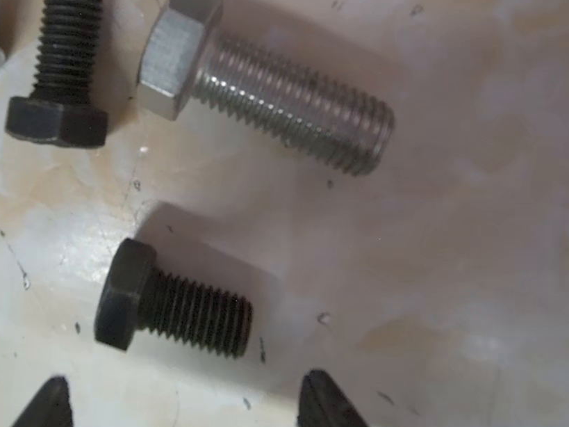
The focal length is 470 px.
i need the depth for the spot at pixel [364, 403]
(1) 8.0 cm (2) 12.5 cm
(2)
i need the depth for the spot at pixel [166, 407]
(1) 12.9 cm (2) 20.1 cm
(1)
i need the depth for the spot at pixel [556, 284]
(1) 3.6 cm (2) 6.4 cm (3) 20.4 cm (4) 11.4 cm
(4)
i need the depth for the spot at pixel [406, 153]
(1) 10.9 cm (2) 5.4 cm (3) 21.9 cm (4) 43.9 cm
(1)
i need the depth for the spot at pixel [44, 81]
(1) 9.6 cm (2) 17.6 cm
(1)
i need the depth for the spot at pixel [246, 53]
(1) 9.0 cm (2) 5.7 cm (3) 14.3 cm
(1)
